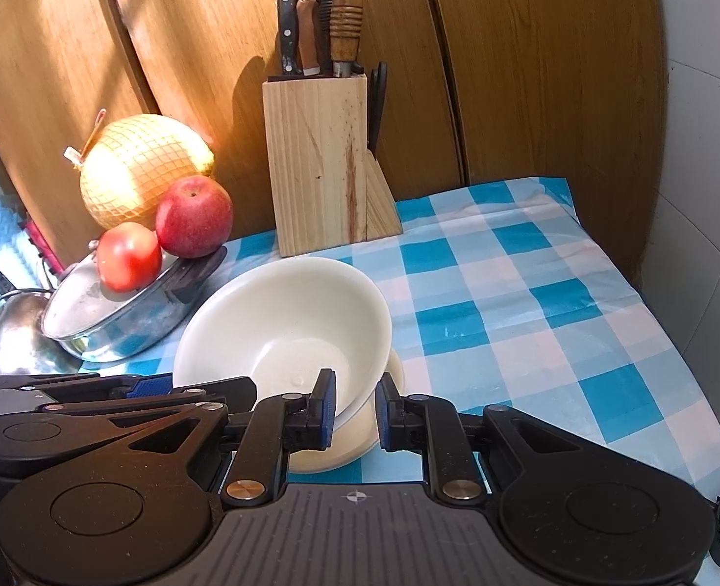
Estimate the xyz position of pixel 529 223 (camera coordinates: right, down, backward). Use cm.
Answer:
(20.1, -8.3, -39.8)

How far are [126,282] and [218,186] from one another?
0.435ft

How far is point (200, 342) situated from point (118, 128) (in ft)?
0.993

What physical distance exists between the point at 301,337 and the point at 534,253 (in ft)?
0.912

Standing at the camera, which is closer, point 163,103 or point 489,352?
point 489,352

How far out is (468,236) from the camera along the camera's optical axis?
40.4cm

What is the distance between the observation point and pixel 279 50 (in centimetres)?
36.0

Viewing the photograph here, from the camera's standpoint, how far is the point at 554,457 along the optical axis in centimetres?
6.1

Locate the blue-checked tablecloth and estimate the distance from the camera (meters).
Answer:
[529,318], 0.290 meters

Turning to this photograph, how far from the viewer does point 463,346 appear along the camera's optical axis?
0.287 meters

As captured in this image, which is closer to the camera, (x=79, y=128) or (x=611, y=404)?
(x=611, y=404)

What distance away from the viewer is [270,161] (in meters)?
0.379

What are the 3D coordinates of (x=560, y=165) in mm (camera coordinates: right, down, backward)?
(293, -186, -453)

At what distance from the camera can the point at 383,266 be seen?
396 mm

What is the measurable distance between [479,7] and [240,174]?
0.381 metres

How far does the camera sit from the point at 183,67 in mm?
356

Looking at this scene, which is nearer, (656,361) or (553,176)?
(656,361)

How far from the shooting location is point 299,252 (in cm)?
45.5

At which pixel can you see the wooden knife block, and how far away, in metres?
(315, 161), 0.381 metres
